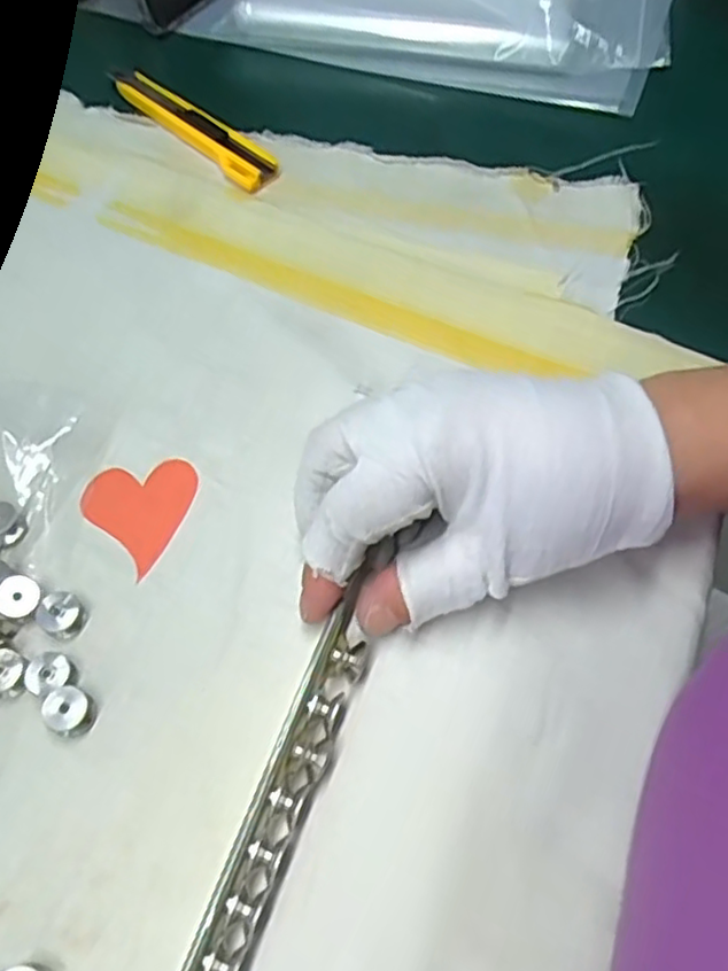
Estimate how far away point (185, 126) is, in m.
0.40
